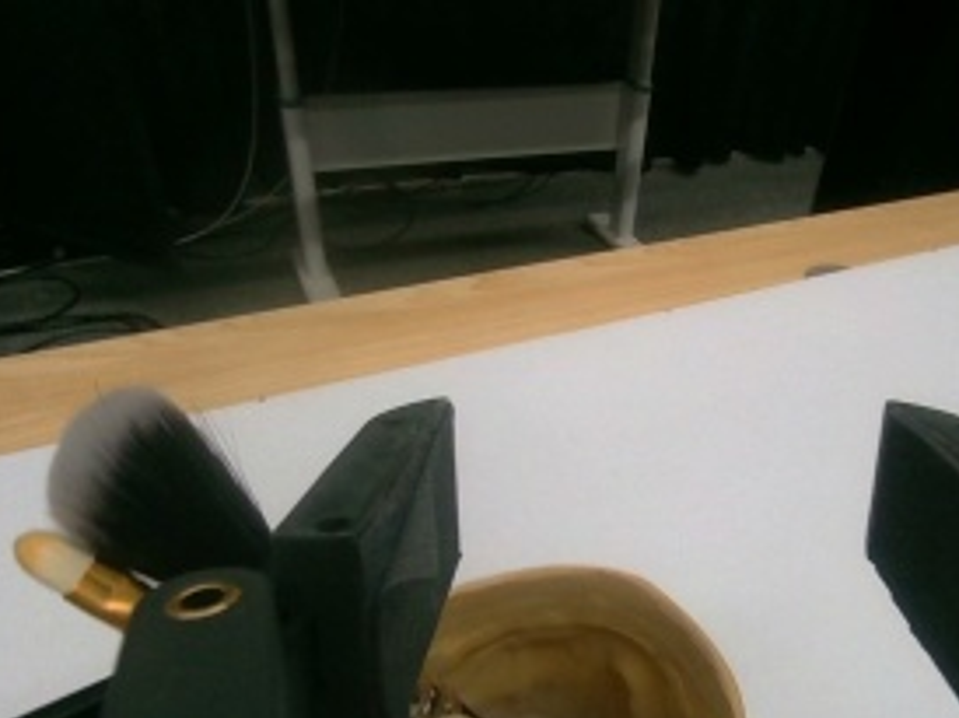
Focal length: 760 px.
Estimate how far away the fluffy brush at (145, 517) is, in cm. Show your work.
Physical span ≈ 2.1 cm
Opposite edges: (101, 562), (215, 448)
Span in pixels = √((215 − 101)² + (562 − 448)²) = 161 px
Depth = focal length × physical span ÷ span in pixels = 760 × 2.1 ÷ 161 = 9.9 cm
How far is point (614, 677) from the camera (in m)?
0.18
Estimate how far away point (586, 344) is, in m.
0.36
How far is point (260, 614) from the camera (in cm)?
6.6
